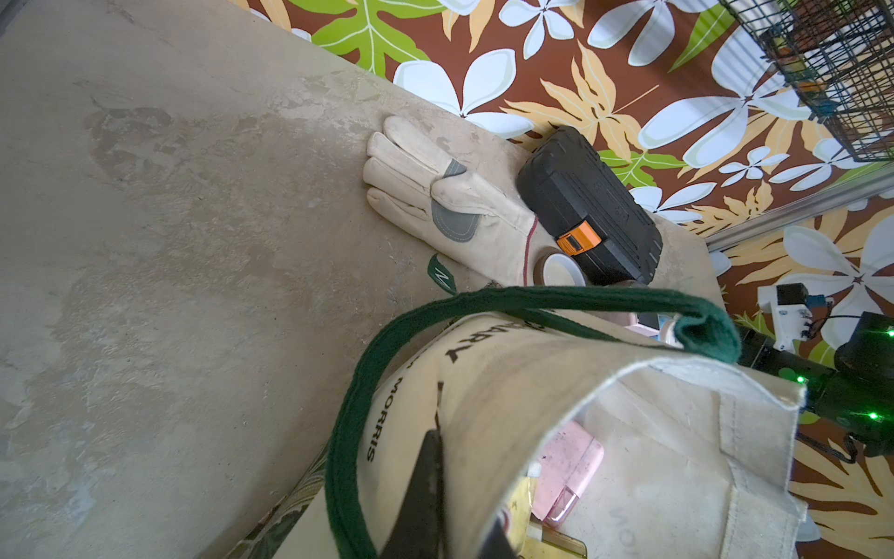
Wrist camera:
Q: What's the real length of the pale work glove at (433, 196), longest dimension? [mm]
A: about 245 millimetres
